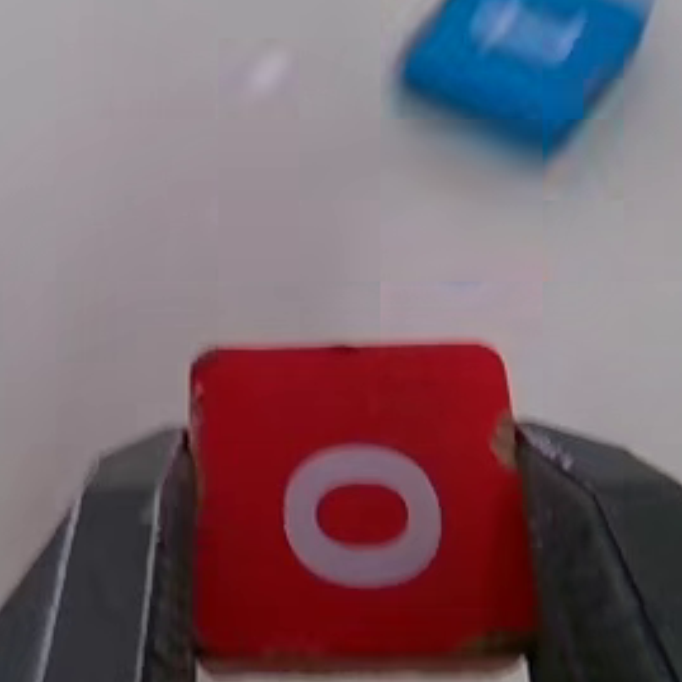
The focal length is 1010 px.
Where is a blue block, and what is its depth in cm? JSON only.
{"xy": [531, 34], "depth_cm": 16.5}
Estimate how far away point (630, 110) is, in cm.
16.2
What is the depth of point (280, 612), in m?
0.09
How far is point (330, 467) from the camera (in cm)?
10.0
